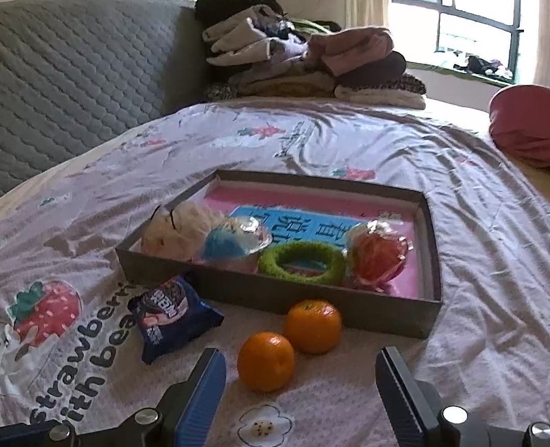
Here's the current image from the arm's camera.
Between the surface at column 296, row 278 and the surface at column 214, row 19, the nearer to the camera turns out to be the surface at column 296, row 278.
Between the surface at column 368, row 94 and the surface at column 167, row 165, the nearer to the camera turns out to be the surface at column 167, row 165.
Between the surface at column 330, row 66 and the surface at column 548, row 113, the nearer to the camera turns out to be the surface at column 548, row 113.
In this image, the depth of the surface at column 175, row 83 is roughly 1215 mm.
